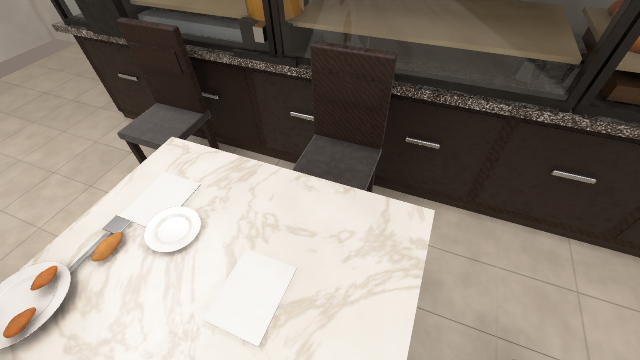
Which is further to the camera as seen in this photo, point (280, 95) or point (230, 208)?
point (280, 95)

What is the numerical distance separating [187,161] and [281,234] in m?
0.624

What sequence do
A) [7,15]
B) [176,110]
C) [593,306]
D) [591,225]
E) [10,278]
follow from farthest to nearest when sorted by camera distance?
1. [7,15]
2. [176,110]
3. [591,225]
4. [593,306]
5. [10,278]

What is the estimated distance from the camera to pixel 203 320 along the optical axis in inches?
36.23

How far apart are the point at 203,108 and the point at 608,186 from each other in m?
2.444

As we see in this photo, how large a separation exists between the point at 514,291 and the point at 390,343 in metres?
1.266

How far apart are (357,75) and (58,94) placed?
3570 millimetres

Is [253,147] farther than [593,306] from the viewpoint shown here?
Yes

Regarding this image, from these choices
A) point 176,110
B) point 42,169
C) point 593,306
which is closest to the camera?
point 593,306

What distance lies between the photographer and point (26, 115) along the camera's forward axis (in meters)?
3.065

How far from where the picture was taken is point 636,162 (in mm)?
1459

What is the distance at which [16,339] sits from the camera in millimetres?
869

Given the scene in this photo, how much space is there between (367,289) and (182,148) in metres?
1.088

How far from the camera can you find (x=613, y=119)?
133.8cm

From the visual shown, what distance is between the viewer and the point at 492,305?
168.3cm

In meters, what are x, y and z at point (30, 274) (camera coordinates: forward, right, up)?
(1.022, -0.977, -0.319)

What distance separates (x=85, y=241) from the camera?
1.129 metres

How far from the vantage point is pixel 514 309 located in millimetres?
1665

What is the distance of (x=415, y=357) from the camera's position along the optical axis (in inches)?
59.84

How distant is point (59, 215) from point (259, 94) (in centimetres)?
169.5

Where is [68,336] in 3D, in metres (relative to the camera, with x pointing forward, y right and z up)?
(0.904, -0.751, -0.468)

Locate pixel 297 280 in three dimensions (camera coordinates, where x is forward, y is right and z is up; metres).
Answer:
(1.005, -0.075, -0.334)
